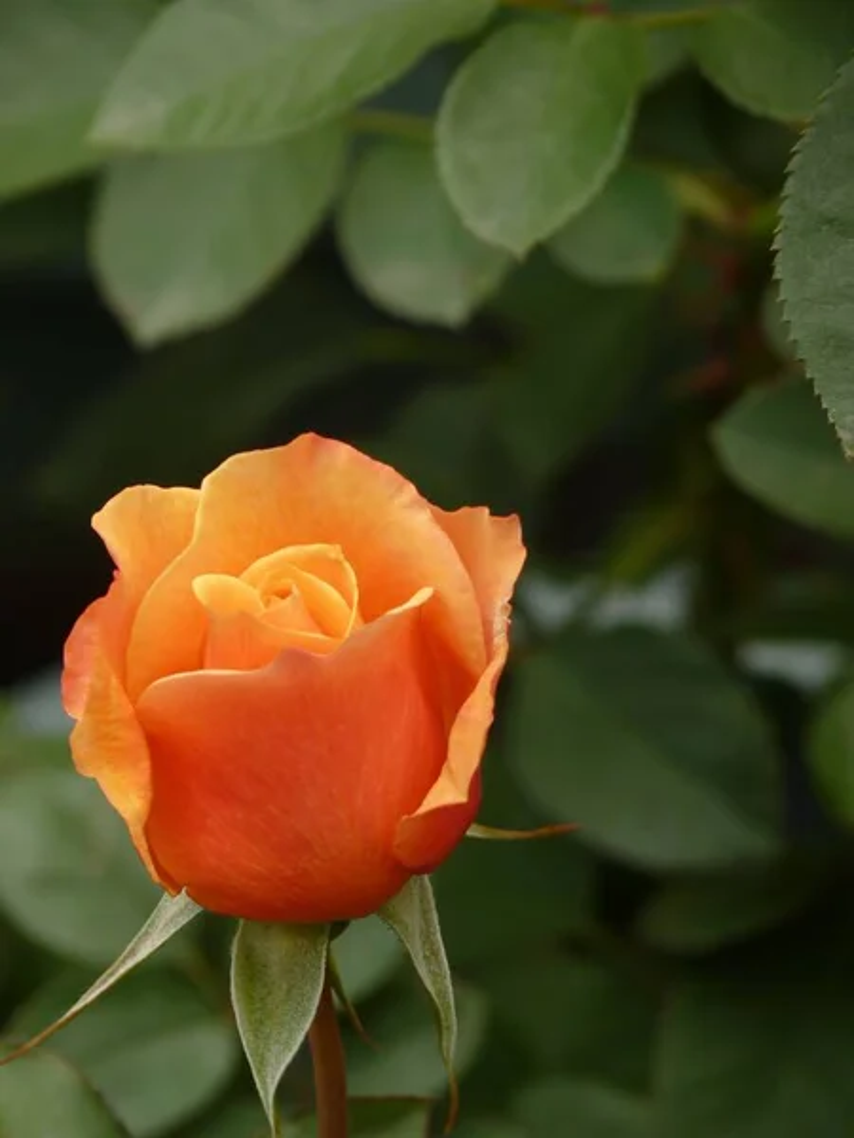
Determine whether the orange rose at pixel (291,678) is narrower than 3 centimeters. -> no
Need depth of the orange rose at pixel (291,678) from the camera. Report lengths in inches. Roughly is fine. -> about 13 inches
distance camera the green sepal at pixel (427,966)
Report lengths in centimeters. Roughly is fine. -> about 36 centimeters
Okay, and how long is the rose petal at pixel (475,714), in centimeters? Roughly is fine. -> about 4 centimeters
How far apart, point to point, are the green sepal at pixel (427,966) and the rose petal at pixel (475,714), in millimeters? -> about 40 millimeters
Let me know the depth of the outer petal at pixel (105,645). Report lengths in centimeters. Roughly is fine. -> about 34 centimeters
